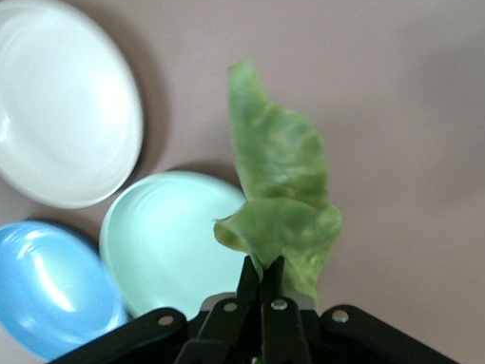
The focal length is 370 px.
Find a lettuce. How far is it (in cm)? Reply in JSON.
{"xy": [289, 220], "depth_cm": 14.7}
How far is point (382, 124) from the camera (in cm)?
30.0
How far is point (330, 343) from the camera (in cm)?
10.5
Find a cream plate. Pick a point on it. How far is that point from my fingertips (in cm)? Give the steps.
Where the fingertips would meet: pixel (264, 274), depth: about 16.4 cm
Cream plate: pixel (63, 109), depth: about 35.6 cm
Forward = object depth - fingertip depth = 35.6 - 16.4 = 19.2 cm
Right of the fingertips: about -20.9 cm
Down from the fingertips: about -8.9 cm
Distance = sqrt(forward^2 + right^2 + down^2) = sqrt(19.2^2 + (-20.9)^2 + (-8.9)^2) = 29.7 cm
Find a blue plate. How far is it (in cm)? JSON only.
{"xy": [50, 291], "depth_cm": 42.9}
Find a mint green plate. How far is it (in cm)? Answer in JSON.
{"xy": [163, 255], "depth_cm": 36.7}
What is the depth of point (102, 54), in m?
0.328
